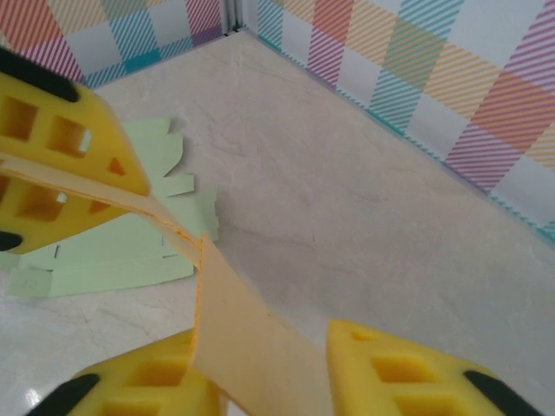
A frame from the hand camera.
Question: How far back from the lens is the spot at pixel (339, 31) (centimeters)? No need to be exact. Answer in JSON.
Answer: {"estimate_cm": 62}

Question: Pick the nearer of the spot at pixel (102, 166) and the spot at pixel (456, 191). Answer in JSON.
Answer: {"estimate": "spot at pixel (102, 166)"}

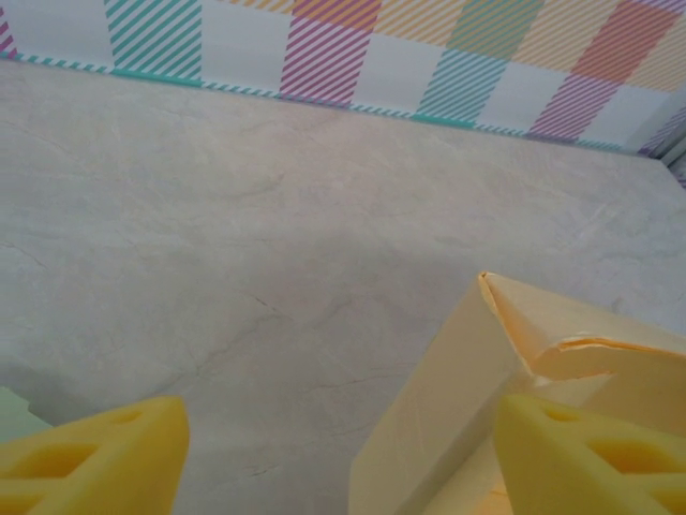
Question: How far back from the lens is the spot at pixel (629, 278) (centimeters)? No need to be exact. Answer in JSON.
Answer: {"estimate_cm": 44}

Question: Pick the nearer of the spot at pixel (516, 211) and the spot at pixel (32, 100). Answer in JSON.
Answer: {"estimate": "spot at pixel (32, 100)"}

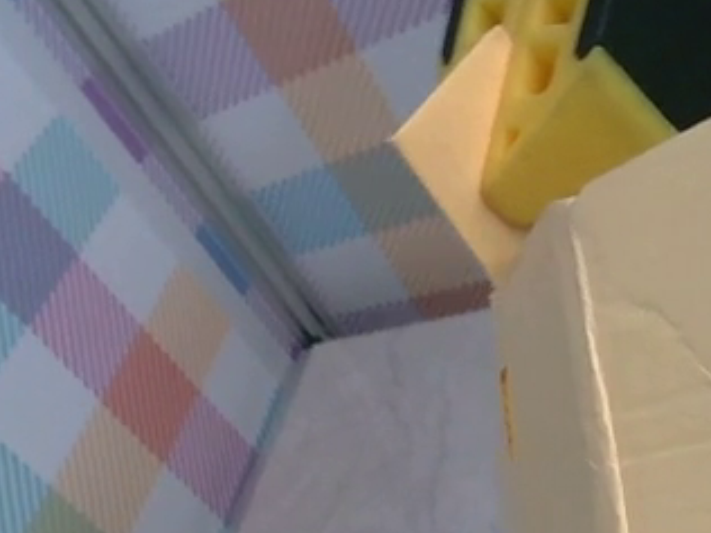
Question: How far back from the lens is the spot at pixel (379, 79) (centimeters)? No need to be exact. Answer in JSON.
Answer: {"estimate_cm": 78}

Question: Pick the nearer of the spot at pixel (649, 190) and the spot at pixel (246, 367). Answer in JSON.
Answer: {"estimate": "spot at pixel (649, 190)"}

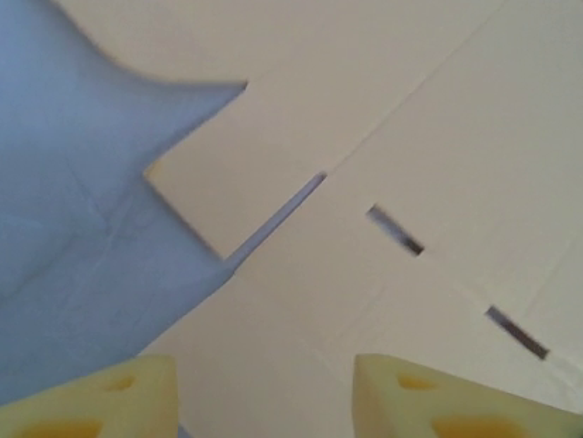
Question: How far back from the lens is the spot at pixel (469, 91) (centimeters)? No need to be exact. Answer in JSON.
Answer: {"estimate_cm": 20}

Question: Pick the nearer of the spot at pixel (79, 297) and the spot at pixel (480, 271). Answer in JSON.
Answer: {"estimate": "spot at pixel (79, 297)"}

